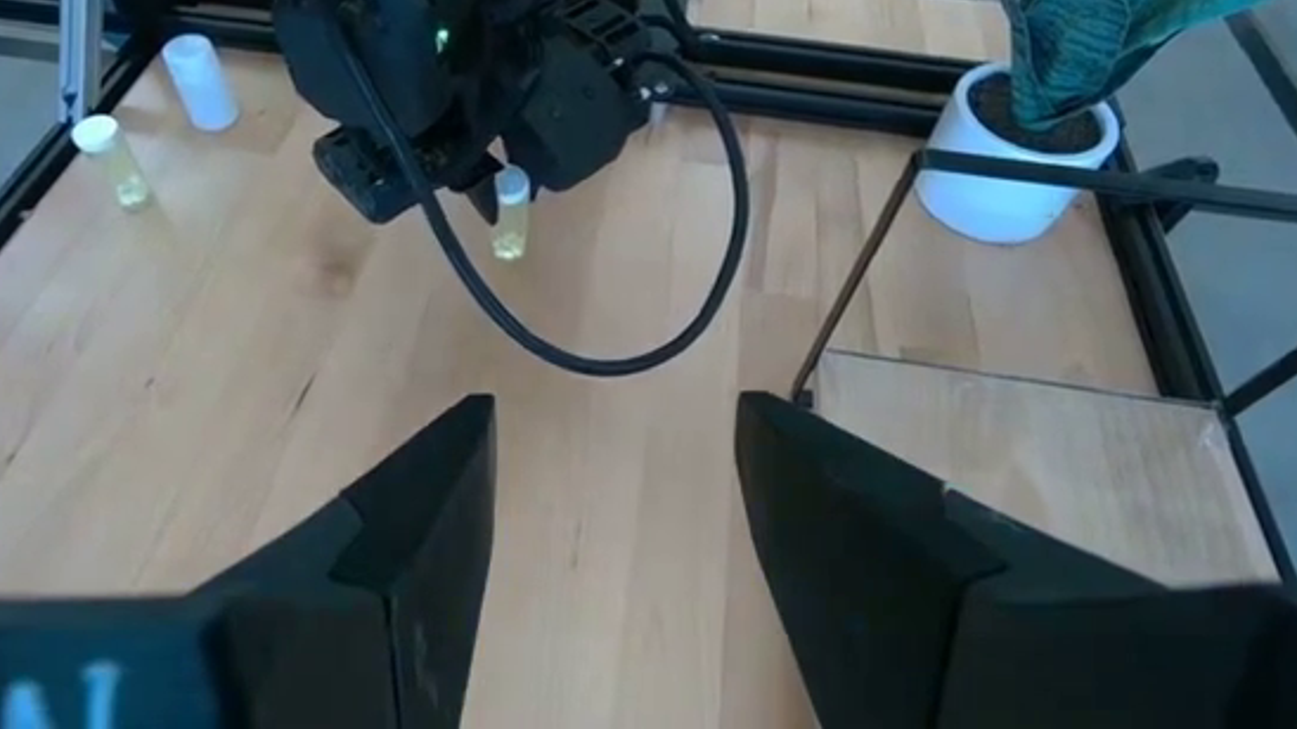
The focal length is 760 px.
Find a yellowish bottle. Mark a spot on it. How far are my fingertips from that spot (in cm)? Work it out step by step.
Where the fingertips would meet: at (631, 429), depth ≈ 10.9 cm
Yellowish bottle: at (100, 140), depth ≈ 46.9 cm
Ahead = object depth − fingertip depth = 46.9 − 10.9 = 36.0 cm
Right of the fingertips ≈ -29.4 cm
Down from the fingertips ≈ -11.7 cm
Distance = √(ahead² + right² + down²) = √(36.0² + (-29.4)² + (-11.7)²) = 47.9 cm
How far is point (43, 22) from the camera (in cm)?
63.4
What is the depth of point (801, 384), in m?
0.42
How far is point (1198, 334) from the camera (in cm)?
44.3
